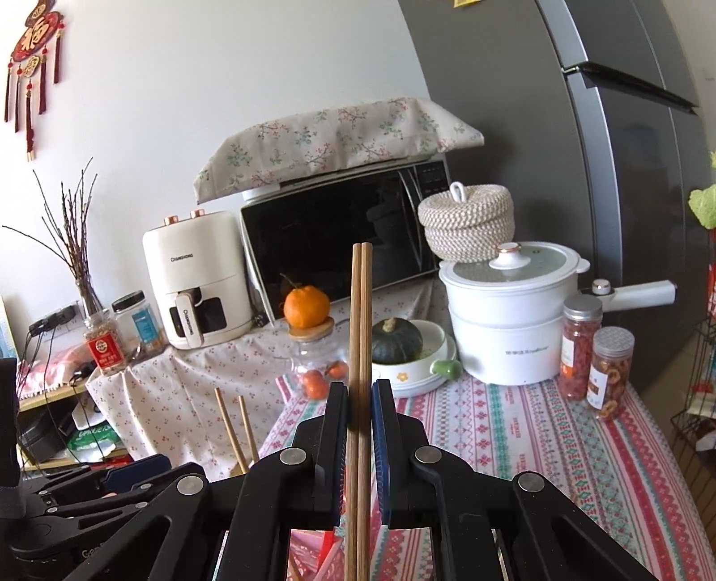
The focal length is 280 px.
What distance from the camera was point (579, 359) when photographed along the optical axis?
378mm

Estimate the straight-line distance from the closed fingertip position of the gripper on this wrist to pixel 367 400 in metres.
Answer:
0.014

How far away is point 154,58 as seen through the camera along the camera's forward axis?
693 millimetres

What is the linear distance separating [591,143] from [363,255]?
0.603 metres

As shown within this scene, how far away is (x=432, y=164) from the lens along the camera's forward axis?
681 millimetres

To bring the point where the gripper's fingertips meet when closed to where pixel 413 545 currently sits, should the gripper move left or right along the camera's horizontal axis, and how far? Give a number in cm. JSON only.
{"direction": "right", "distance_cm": 5.6}

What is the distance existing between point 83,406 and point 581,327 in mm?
1196

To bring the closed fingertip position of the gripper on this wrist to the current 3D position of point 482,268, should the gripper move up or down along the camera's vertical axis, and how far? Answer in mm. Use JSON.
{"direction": "up", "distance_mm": 87}

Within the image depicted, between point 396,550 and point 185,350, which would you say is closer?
point 396,550

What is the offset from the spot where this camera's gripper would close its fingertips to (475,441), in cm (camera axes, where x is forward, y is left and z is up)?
(27.5, -15.7, -15.6)

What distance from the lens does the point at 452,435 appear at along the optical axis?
16.84 inches

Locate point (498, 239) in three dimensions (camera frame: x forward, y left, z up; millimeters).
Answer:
(503, -227, 100)

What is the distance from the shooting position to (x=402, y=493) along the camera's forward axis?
2.66 inches

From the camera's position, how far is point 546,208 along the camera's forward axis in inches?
25.62

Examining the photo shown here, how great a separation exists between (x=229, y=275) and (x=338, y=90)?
26.26 inches

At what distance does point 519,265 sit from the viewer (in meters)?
0.470

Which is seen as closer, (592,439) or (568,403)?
(592,439)

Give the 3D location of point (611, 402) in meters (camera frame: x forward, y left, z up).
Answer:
(0.329, -0.332, -0.134)

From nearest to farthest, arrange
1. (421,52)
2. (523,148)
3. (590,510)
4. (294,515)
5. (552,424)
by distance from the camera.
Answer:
(294,515) < (590,510) < (552,424) < (523,148) < (421,52)

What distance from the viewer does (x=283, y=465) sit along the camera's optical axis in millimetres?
72

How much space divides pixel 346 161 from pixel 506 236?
1.120 ft

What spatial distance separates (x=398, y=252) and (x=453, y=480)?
681 millimetres

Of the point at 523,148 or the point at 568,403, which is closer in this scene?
the point at 568,403

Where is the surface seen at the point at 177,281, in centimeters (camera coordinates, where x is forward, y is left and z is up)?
(65.2, 40.1, 4.1)

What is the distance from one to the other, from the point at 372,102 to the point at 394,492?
2.318 ft

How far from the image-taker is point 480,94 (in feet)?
2.297

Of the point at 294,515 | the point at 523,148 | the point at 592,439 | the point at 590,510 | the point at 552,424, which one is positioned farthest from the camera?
the point at 523,148
